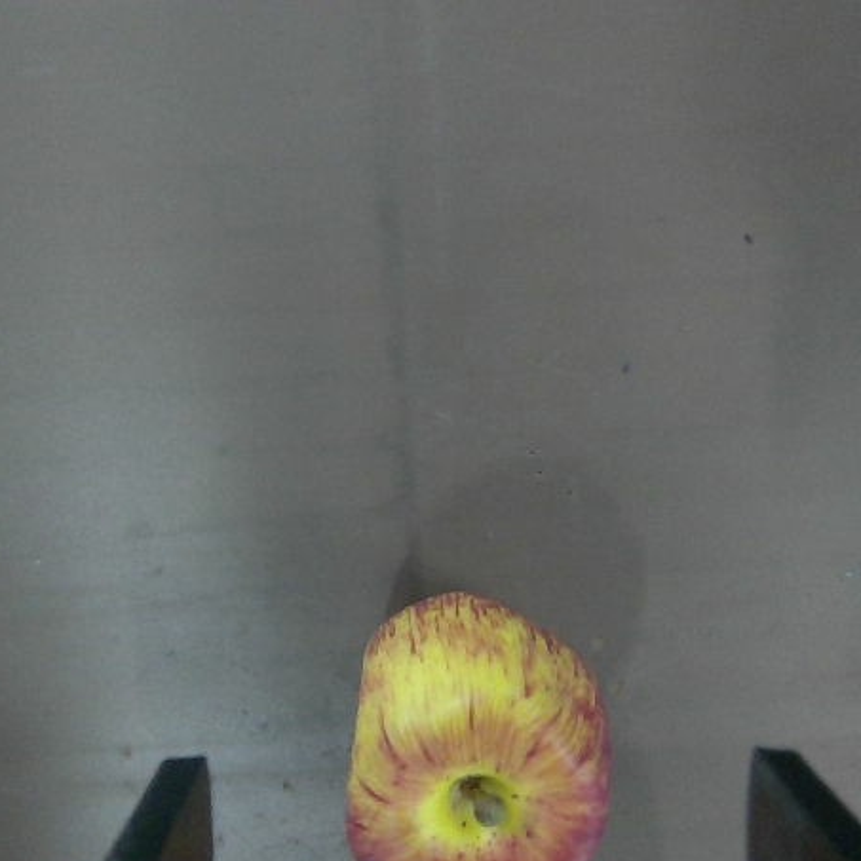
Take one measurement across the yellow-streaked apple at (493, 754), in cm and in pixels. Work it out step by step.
True size ≈ 5.7 cm
Opposite edges: (352, 748), (608, 760)
Size in the image = √((608 − 352)² + (760 − 748)²) = 256 px
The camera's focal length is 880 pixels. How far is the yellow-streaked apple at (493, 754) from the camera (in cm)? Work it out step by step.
Depth = focal length × true size / size in the image = 880 × 5.7 / 256 = 19.6 cm
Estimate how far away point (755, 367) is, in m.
0.244
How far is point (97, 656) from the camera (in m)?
0.253
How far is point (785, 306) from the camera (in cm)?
24.3
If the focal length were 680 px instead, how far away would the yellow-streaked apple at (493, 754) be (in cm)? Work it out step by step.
Depth = focal length × true size / size in the image = 680 × 5.7 / 256 = 15.1 cm
